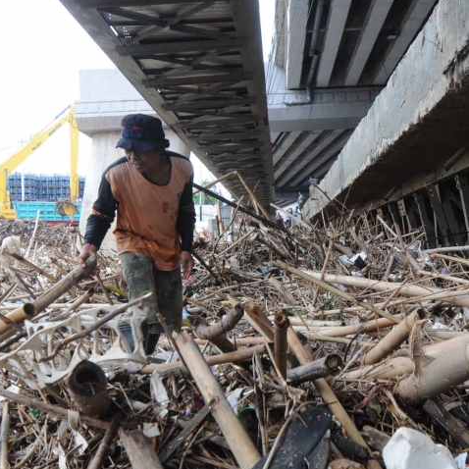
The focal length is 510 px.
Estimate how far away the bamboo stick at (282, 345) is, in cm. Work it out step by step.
Edges: (283, 310), (280, 375)
Real size ≈ 28.0 cm
Apparent size = √((283 - 280)² + (375 - 310)²) = 65 px
Distance = focal length × real size / apparent size = 510 × 28.0 / 65 = 219.7 cm
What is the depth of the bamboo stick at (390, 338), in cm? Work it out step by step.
Edges: (367, 365), (422, 310)
Real size ≈ 37.1 cm
Apparent size = √((422 - 367)² + (365 - 310)²) = 78 px
Distance = focal length × real size / apparent size = 510 × 37.1 / 78 = 242.6 cm
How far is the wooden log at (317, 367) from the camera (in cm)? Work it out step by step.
Edges: (286, 380), (342, 359)
Real size ≈ 26.1 cm
Apparent size = √((342 - 286)² + (380 - 359)²) = 60 px
Distance = focal length × real size / apparent size = 510 × 26.1 / 60 = 221.8 cm
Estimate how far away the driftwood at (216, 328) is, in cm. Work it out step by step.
Edges: (194, 322), (238, 322)
Real size ≈ 20.9 cm
Apparent size = 238 - 194 = 44 px
Distance = focal length × real size / apparent size = 510 × 20.9 / 44 = 242.2 cm
